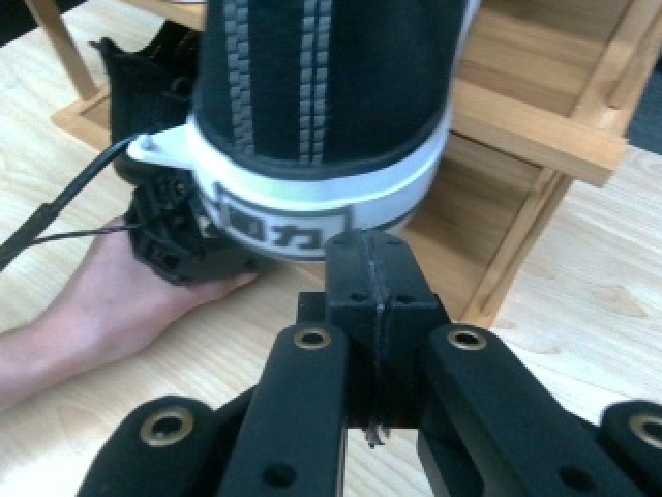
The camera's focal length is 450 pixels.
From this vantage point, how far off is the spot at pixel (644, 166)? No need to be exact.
17 in
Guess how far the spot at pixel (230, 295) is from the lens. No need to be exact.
14 in
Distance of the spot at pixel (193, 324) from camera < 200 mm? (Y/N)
N
